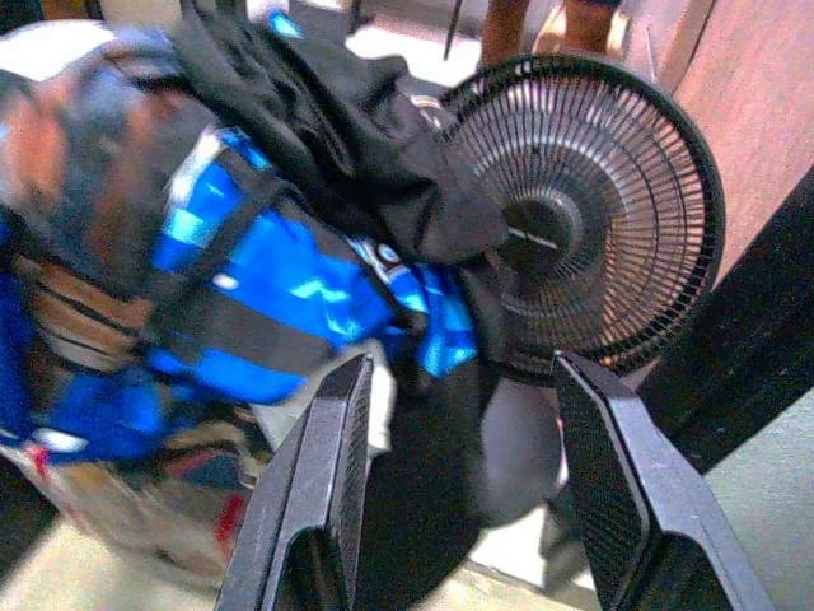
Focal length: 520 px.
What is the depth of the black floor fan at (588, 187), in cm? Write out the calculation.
Actual size ≈ 31.8 cm
Edge pixels: (553, 54), (637, 366)
Size in pixels = √((637 - 553)² + (366 - 54)²) = 323 px
Distance from the camera = focal length × actual size / size in pixels = 520 × 31.8 / 323 = 51.2 cm
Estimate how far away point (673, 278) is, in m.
0.495
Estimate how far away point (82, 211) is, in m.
0.226
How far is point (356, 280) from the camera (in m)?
0.285
